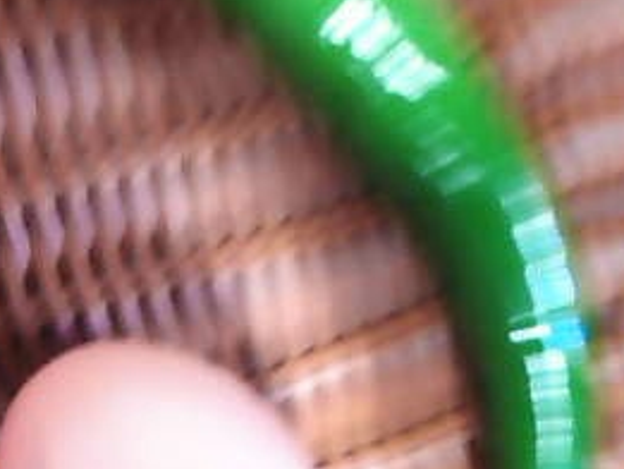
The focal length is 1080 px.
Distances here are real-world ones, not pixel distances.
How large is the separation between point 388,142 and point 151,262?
4.5cm

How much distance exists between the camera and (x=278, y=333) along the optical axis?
0.19 meters

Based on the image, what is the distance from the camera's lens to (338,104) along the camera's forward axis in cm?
16.9

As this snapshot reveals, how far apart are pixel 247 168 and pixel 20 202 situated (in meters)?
0.04

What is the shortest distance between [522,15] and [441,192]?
0.135 ft

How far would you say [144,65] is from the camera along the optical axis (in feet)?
0.60

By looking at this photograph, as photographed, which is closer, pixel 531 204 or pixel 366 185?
pixel 531 204

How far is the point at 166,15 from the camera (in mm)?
183

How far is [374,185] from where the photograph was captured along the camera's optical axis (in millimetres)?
190

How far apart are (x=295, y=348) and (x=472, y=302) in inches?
1.27

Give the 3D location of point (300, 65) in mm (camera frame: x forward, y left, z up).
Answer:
(167, 2, 25)

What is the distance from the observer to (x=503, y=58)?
0.20m

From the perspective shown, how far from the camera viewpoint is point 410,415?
7.66 inches

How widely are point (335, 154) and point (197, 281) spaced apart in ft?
0.11

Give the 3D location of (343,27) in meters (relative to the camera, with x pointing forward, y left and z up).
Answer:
(0.160, -0.005, 0.030)

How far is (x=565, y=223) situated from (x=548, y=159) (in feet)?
0.04

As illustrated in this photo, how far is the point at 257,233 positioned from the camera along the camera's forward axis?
0.616 feet

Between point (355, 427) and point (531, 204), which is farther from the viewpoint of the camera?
point (355, 427)

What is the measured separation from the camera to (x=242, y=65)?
0.19m

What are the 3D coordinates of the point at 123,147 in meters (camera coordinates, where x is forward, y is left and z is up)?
(0.182, 0.031, 0.014)
